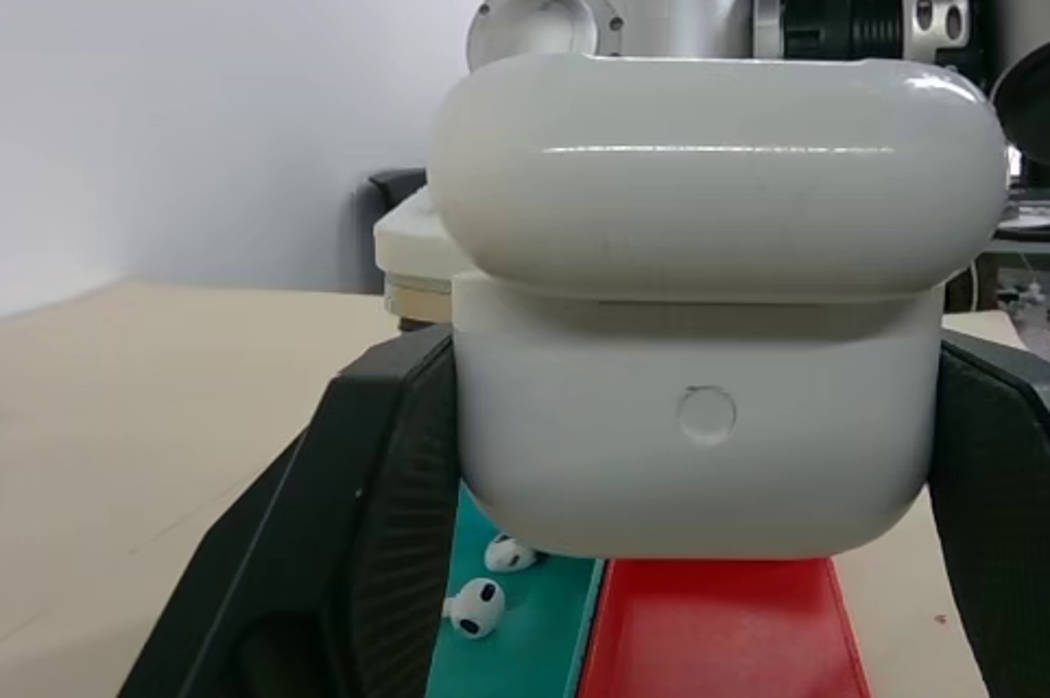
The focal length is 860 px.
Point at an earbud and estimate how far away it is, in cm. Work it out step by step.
Location: (474, 611)
Opposite edges: (454, 628), (501, 589)
Apparent size = sqrt((501 - 454)^2 + (628 - 589)^2) = 61 px
Real size: about 2.0 cm
Depth = focal length * real size / apparent size = 860 * 2.0 / 61 = 28.2 cm
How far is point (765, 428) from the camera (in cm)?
8.5
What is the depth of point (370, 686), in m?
0.065
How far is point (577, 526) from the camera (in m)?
0.089
